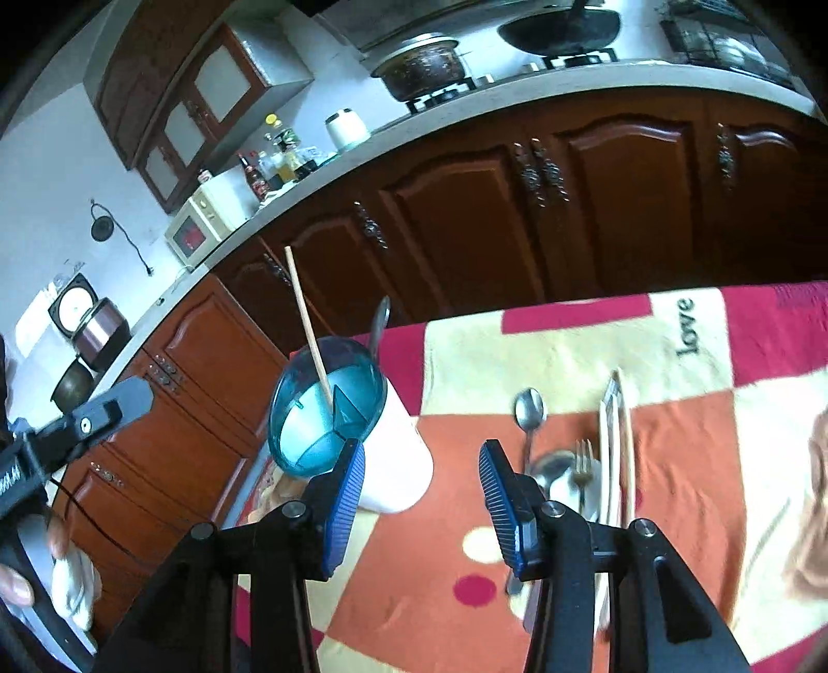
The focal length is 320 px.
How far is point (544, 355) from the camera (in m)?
0.300
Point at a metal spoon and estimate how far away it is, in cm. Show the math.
Pixel: (381, 319)
Endpoints: (371, 356), (386, 295)
Span in pixels = √((386 − 371)² + (356 − 295)²) = 63 px
True span ≈ 4.8 cm
Distance = focal length × true span ÷ span in pixels = 320 × 4.8 ÷ 63 = 24.4 cm
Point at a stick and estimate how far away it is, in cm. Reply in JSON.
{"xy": [329, 396], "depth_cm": 28.4}
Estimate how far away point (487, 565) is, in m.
0.218
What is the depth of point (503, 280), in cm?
74.1
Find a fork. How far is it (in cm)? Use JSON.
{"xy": [582, 475], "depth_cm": 22.4}
